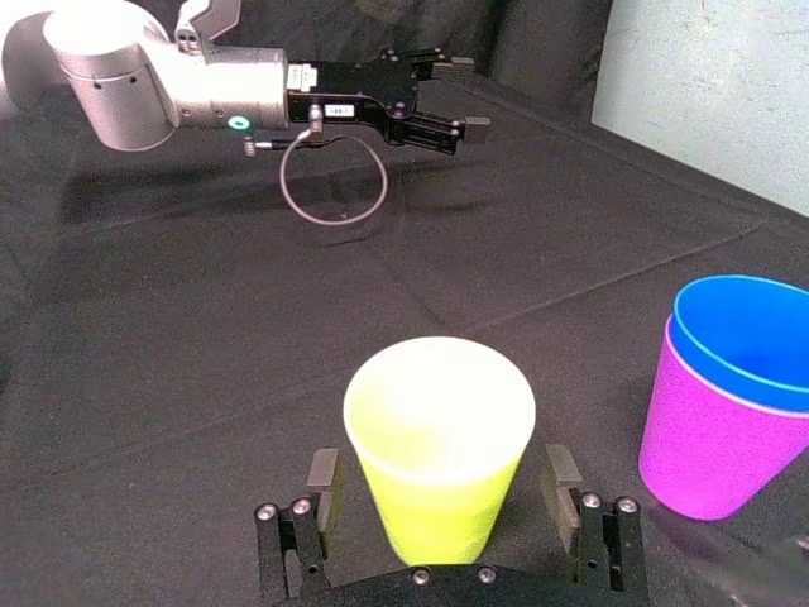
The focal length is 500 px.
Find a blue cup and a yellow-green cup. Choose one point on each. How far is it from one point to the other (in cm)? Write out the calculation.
Blue cup: pixel (740, 328), depth ~ 21.1 cm
Yellow-green cup: pixel (439, 411), depth ~ 19.9 cm
Gap across the image ~ 13.4 cm
Depth gap = 21.1 - 19.9 = 1.2 cm
Distance = sqrt(gap across the image**2 + depth gap**2) = sqrt(13.4**2 + 1.2**2) = 13.5 cm
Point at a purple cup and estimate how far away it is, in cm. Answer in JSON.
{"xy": [714, 445], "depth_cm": 18.0}
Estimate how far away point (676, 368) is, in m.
0.182
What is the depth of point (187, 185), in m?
0.501
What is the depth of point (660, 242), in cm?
39.5
